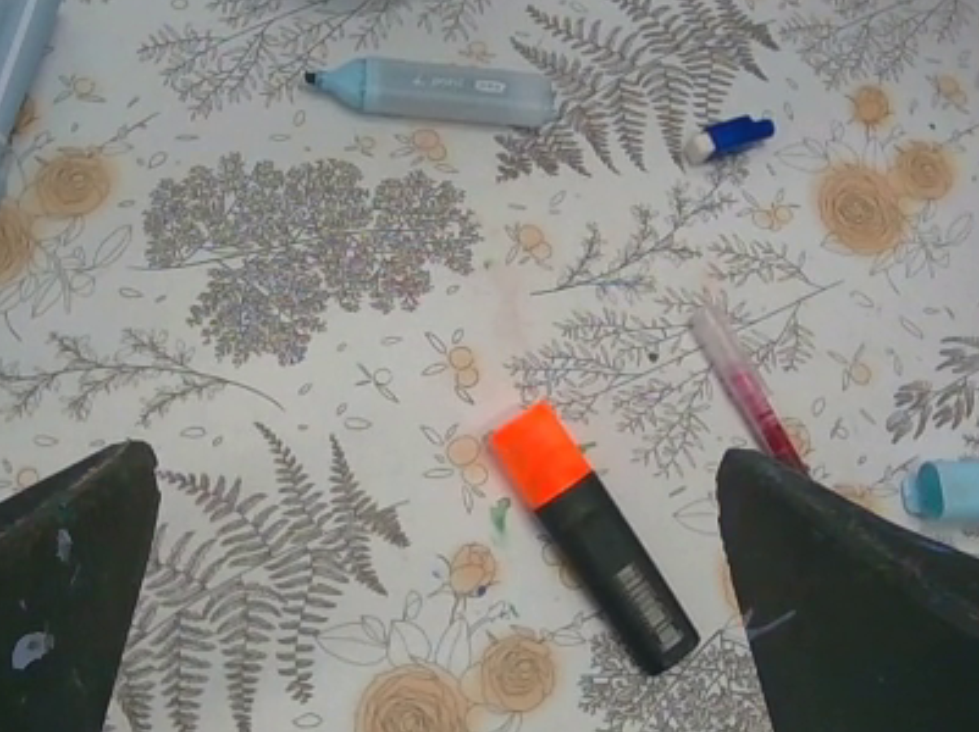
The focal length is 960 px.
1. To carry the thin magenta pen located at (726, 357) over to the light blue cap located at (943, 491), should the arm head toward the right side of the frame?
Options: no | yes
yes
2. For someone facing the camera, would it be right to tell them the light blue cap located at (943, 491) is on their left compared to the light blue pen located at (369, 84)?
Options: no | yes
yes
3. Tap the light blue pen located at (369, 84) on its side nearest the thin magenta pen located at (726, 357). Does it scoot left or right as the camera sees it?
Options: right | left
left
